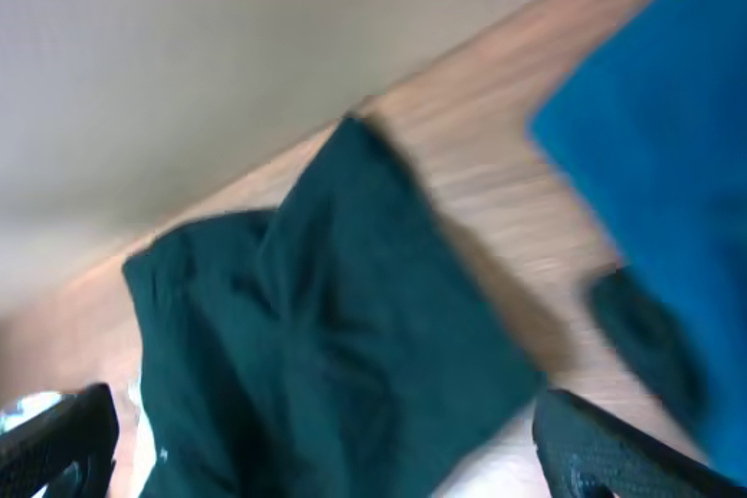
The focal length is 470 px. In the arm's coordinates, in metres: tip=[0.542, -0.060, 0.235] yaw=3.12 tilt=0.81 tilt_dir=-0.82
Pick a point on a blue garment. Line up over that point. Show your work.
Blue garment: at (667, 125)
Spot straight below the gripper: (565, 332)
Error right in the image ≈ 0.059 m
Error up in the image ≈ 0.111 m
Image right, in the arm's axes = (cos(yaw), sin(yaw)) = (cos(3.12), sin(3.12)) = (-1.000, 0.022)
Image up, in the arm's axes = (-sin(yaw), cos(yaw)) = (-0.022, -1.000)
Move = error right · image right + error up · image up = 0.059 · (-1.000, 0.022) + 0.111 · (-0.022, -1.000) = (-0.061, -0.110) m
New position = tip + move = (0.542, -0.060) + (-0.061, -0.110) = (0.481, -0.170) m
Distance to move = √((-0.061)² + (-0.110)²) = 0.126 m
Lined up already (within 0.02 m)? 0.126 ≥ 0.02, so no
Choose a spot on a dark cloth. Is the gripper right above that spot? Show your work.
Dark cloth: at (337, 373)
Spot straight below the gripper: (565, 332)
Error right in the image ≈ -0.168 m
Error up in the image ≈ -0.042 m
Image right, in the arm's axes = (cos(yaw), sin(yaw)) = (cos(3.12), sin(3.12)) = (-1.000, 0.022)
Image up, in the arm's axes = (-sin(yaw), cos(yaw)) = (-0.022, -1.000)
Move = error right · image right + error up · image up = -0.168 · (-1.000, 0.022) + (-0.042) · (-0.022, -1.000) = (0.169, 0.038) m
New position = tip + move = (0.542, -0.060) + (0.169, 0.038) = (0.711, -0.022) m
Distance to move = √(0.169² + 0.038²) = 0.173 m
Lined up (within 0.02 m)? 0.173 ≥ 0.02, so no
